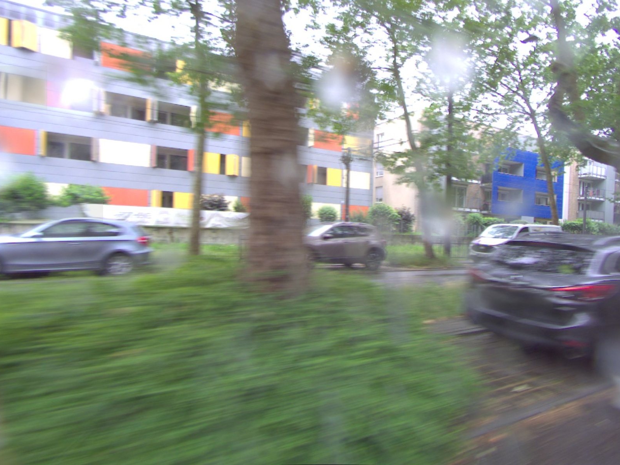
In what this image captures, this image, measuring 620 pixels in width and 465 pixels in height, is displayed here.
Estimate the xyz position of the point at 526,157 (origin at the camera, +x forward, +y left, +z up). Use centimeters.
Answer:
(4085, -2378, 798)

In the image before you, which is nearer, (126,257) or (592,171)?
(126,257)

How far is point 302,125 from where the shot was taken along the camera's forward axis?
3884mm

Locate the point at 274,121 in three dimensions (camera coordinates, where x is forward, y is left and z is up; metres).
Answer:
(3.87, 0.36, 1.07)

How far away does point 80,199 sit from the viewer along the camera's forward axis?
19.1 meters

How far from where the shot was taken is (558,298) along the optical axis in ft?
11.9

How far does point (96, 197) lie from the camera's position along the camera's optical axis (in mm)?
19531

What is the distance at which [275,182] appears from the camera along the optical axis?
152 inches

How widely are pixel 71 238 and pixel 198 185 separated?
11.4 ft

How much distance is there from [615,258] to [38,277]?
426 inches

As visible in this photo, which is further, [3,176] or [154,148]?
[154,148]

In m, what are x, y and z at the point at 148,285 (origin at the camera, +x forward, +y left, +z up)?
(3.96, 1.64, -0.52)

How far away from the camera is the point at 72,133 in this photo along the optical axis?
24.2m

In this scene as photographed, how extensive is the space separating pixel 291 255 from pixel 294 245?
11 cm

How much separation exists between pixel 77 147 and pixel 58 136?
5.02 meters

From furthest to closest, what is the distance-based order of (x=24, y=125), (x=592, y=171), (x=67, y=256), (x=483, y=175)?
(x=592, y=171) > (x=483, y=175) > (x=24, y=125) > (x=67, y=256)

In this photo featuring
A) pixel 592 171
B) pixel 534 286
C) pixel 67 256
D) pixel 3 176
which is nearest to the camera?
pixel 534 286

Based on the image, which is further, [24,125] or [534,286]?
[24,125]

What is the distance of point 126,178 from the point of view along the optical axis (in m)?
24.3

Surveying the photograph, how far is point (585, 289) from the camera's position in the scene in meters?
3.68

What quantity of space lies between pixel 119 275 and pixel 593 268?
970 cm

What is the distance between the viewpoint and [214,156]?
26733mm

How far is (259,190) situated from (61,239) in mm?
7770
